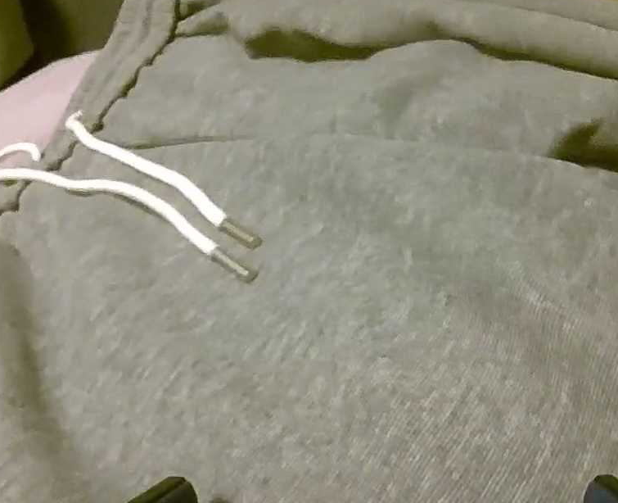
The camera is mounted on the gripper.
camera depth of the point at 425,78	295mm.
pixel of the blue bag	Can't see any blue bag.
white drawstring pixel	135,192
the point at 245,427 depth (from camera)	177mm.
